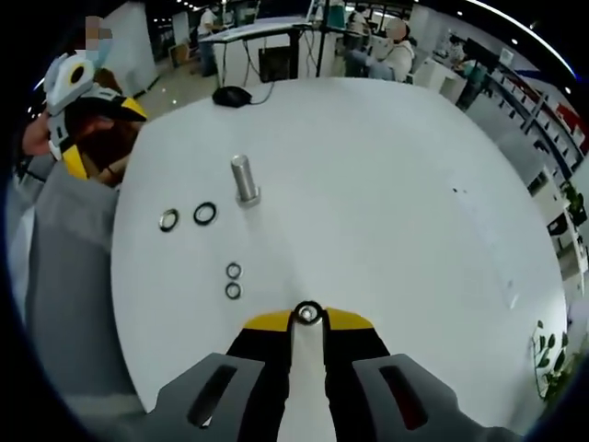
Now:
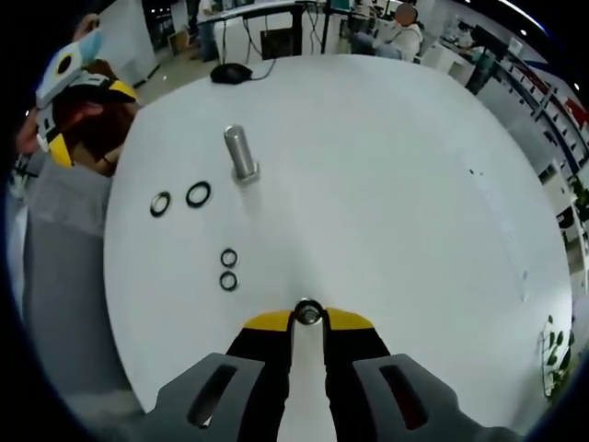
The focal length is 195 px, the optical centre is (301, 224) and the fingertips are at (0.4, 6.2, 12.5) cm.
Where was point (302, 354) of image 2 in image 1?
[302, 354]
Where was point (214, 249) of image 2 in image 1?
[219, 263]
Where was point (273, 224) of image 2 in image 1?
[273, 241]
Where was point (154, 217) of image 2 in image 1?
[162, 232]
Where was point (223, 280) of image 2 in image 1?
[228, 290]
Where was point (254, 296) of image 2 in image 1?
[256, 303]
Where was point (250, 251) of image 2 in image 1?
[254, 265]
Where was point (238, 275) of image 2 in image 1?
[242, 286]
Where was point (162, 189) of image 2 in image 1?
[170, 206]
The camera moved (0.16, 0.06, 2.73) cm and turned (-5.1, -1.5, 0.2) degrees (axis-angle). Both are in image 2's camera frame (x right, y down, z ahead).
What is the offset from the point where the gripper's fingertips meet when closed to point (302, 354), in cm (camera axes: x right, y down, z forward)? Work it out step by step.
In image 1: (302, 354)
Lens distortion: too large to triangulate
Estimated depth ≈ 14.1 cm
Right of the camera ≈ 0.0 cm
Down from the camera ≈ 11.0 cm
From the fingertips = (right, down, depth) - fingertips = (0.0, 11.0, 14.1) - (0.4, 6.2, 12.5) = (-0.4, 4.8, 1.6) cm
Between the fingers? no
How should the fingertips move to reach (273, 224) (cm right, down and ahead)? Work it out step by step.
In image 1: (273, 241)
Lens distortion: small
With the camera's turn undone = (273, 241) rotated by (5.1, 1.5, -0.2) degrees = (278, 224)
Disparity in x = 278 - 273 = 5 px, too small to triangulate
Estimated depth ≈ 18.9 cm
Right of the camera = (x - centre x) · depth / focal length = (273 - 301) · 18.9 / 195 = -2.7 cm
Down from the camera = (y - centre y) · depth / focal length = (224 - 224) · 18.9 / 195 = 0.0 cm
From the fingertips = (right, down, depth) - fingertips = (-2.7, 0.0, 18.9) - (0.4, 6.2, 12.5) = (-3.1, -6.2, 6.4) cm
Between the fingers? no
